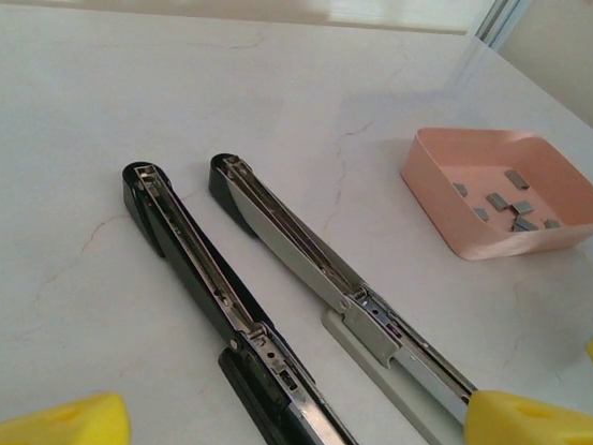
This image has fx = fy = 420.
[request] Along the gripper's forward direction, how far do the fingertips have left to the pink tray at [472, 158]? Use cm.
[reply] 37.1 centimetres.
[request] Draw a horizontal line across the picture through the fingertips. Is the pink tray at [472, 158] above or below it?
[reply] Above.
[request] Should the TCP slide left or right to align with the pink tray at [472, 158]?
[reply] Right.
